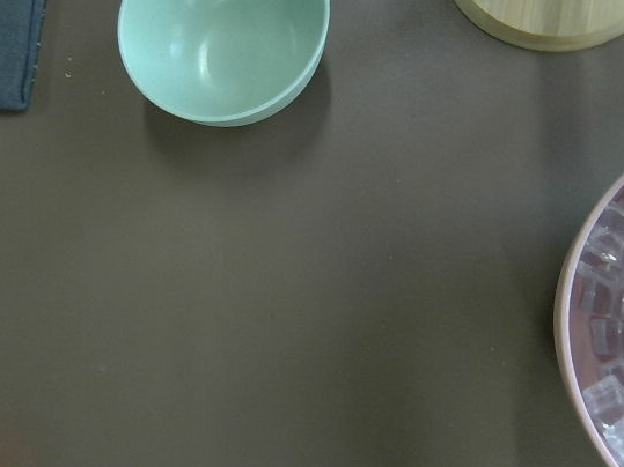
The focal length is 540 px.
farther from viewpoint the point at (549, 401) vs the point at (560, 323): The point at (549, 401).
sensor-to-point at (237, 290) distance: 35.9 centimeters.
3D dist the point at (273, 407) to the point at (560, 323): 18.7 centimeters.
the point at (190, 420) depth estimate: 35.2 centimeters.
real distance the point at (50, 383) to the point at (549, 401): 32.7 centimeters.
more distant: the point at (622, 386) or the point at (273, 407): The point at (273, 407).
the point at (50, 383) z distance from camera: 36.9 centimeters.
